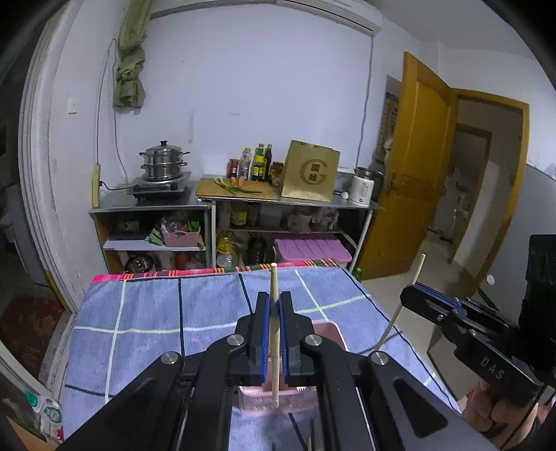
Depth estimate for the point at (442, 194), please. 267.7 centimeters
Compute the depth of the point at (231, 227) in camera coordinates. 148.9 centimeters
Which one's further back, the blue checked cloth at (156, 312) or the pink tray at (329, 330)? the blue checked cloth
